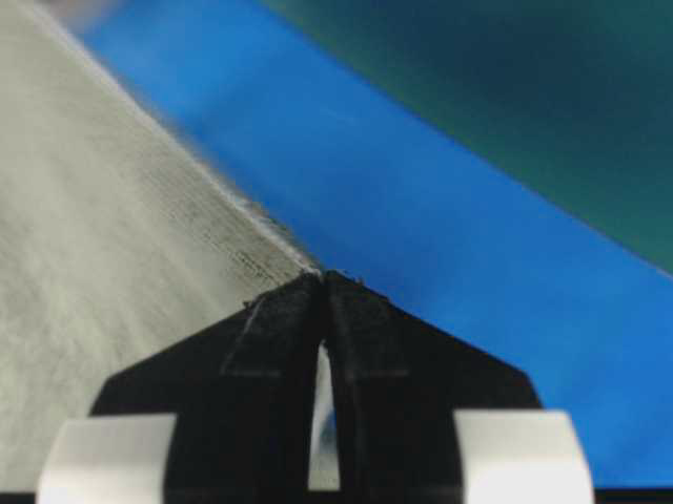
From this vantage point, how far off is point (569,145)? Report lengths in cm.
Somewhere near 43.9 centimeters.

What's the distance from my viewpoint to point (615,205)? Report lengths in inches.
Estimated at 17.6 inches.

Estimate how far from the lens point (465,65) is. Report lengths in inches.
I'd say 18.0 inches.

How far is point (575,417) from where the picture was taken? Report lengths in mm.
I'd say 430 millimeters.

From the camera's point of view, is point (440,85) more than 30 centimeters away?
yes

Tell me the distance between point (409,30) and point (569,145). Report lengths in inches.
That's roughly 5.4 inches.

